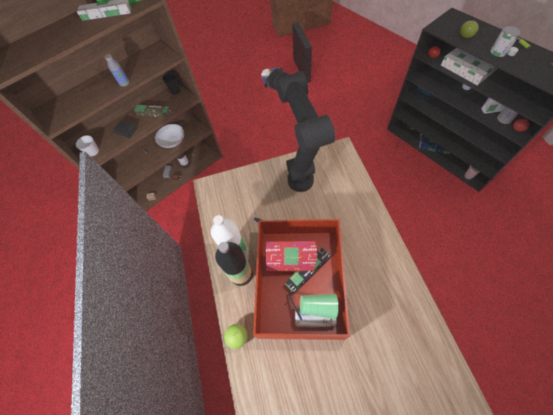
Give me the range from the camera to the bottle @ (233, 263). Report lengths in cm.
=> About 94.5 centimetres.
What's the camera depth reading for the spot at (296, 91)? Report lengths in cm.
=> About 102.6 centimetres.
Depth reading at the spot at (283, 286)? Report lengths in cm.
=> About 114.3 centimetres.
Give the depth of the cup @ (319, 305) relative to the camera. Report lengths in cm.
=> About 96.7 centimetres.
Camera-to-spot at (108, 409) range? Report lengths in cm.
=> About 82.7 centimetres.
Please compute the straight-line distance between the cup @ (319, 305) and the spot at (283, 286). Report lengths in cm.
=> About 20.9 centimetres.
